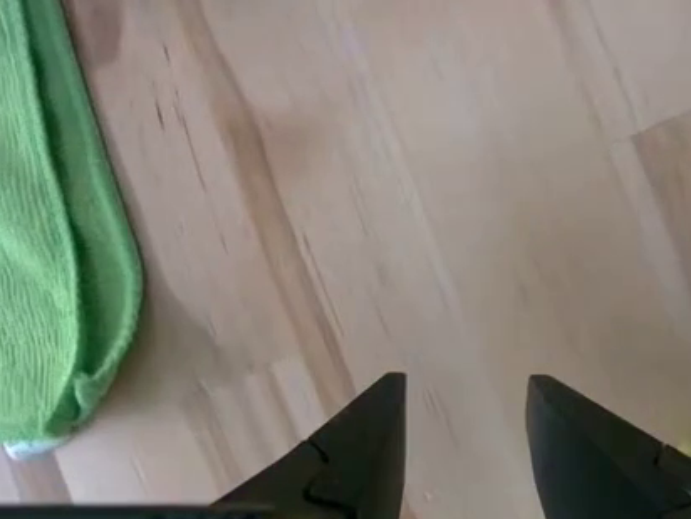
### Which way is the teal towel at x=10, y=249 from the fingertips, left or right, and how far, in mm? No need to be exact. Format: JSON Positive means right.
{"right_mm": -131}

